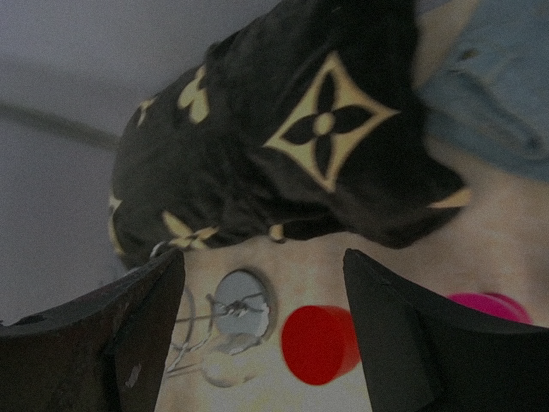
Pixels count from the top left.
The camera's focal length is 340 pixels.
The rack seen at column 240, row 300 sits 62.2 cm from the camera.
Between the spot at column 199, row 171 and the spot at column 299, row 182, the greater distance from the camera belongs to the spot at column 199, row 171.
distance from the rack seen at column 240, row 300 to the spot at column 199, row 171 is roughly 26.3 cm
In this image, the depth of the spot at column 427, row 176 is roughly 36.0 cm.
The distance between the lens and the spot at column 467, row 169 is 44.5 cm.
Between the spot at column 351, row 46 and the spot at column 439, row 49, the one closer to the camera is the spot at column 351, row 46.
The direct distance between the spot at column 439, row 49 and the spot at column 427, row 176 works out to 24.4 cm.
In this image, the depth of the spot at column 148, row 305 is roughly 10.3 cm.
